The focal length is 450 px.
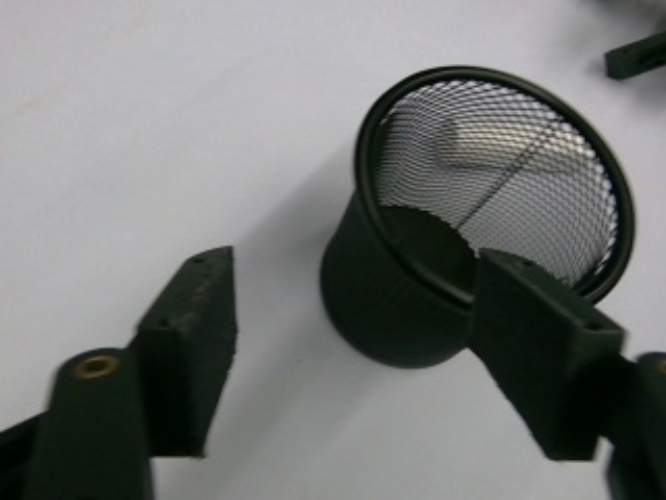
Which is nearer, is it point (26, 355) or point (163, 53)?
point (26, 355)

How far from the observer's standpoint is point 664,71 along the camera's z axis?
0.327 meters

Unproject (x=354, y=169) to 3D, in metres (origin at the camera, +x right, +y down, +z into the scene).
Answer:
(0.006, -0.024, 0.137)

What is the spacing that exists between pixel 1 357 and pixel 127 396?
173 millimetres

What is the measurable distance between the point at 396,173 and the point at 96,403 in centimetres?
16.7

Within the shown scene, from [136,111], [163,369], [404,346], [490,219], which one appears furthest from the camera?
[136,111]

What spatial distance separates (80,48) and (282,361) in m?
0.217

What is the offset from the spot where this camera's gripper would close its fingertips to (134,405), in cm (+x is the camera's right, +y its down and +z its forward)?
(-3.2, 1.3, -5.5)

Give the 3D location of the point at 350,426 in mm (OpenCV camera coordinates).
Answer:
(8, 78, 200)

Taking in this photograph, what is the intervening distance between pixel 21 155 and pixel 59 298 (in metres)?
0.084

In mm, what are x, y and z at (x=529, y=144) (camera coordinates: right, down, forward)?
(75, -40, 175)

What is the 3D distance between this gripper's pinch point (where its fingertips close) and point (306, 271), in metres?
0.113

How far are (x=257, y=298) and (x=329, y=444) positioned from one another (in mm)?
73

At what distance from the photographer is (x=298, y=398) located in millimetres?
201

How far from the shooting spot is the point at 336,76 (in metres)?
0.279

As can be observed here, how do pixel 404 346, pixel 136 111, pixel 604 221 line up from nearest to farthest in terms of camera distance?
pixel 604 221, pixel 404 346, pixel 136 111

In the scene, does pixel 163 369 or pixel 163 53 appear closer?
pixel 163 369

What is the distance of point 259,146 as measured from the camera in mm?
250

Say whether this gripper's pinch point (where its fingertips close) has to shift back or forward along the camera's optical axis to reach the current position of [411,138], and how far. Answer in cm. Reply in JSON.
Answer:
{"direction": "forward", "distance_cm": 6.9}

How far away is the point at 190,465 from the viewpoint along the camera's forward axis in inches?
7.25

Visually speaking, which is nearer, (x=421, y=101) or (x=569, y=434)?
(x=569, y=434)

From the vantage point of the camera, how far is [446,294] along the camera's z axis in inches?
4.97

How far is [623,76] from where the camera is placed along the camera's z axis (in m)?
0.312

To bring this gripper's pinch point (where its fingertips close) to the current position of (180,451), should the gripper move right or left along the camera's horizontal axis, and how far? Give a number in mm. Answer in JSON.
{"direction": "left", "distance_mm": 31}

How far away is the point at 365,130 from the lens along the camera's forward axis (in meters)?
0.142

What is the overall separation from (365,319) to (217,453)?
0.274 ft

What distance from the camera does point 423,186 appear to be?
0.712 ft
